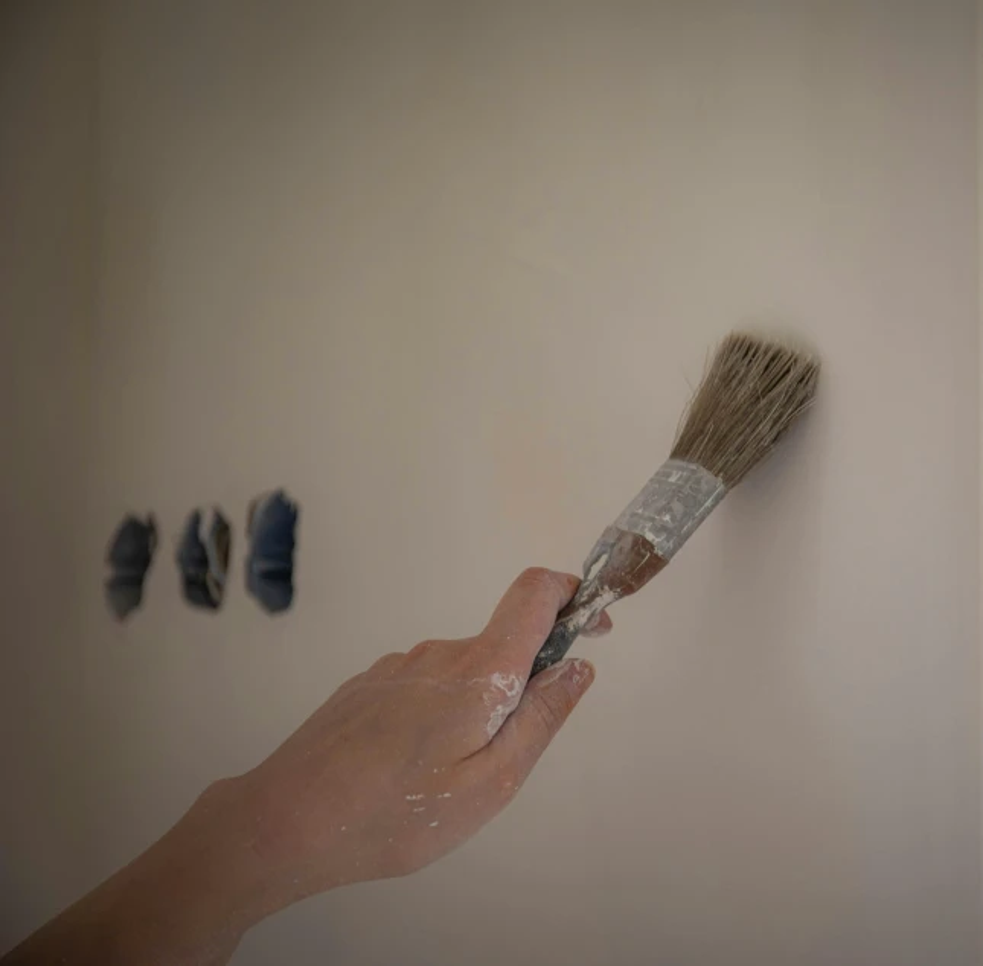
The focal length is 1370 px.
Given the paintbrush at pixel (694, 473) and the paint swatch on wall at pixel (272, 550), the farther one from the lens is the paint swatch on wall.
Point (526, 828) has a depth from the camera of 61.9 cm.
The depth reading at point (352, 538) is 68.9 cm.
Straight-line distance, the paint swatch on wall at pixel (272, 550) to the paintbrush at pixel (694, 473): 28.6 cm.
